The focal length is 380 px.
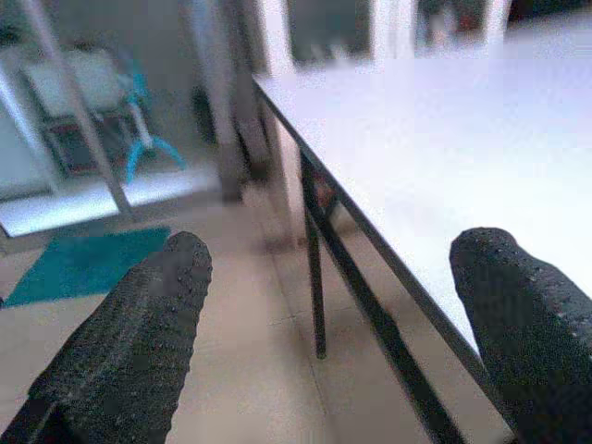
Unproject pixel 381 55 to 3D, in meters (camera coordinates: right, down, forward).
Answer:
(0.221, -0.446, 0.997)

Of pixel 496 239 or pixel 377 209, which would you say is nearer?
pixel 496 239

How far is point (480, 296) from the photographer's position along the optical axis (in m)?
0.09

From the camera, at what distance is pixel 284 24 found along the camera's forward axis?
876 mm

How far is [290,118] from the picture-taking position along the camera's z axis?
43.4cm

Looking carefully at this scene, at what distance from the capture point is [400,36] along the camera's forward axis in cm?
98.4

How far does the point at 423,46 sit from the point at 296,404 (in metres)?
1.01

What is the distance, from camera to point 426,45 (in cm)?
107.5

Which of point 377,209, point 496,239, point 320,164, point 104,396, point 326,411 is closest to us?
point 104,396

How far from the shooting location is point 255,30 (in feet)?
3.05

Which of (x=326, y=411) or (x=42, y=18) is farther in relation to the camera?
(x=42, y=18)

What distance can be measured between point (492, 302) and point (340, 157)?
0.27m

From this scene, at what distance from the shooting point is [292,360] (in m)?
0.95

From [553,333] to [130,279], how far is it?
7.6 centimetres

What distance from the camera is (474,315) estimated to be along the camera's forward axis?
3.49 inches

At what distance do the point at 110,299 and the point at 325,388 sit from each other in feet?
2.97

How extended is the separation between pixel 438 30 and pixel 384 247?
104.9cm

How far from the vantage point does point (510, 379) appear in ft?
0.24

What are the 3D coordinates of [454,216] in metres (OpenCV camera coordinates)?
(0.104, -0.004, 0.250)

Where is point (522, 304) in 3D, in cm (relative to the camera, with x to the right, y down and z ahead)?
(4.2, 1.5, 7.0)

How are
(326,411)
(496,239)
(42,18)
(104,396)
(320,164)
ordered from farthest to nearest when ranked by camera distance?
(42,18), (326,411), (320,164), (496,239), (104,396)

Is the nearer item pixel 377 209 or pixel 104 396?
pixel 104 396
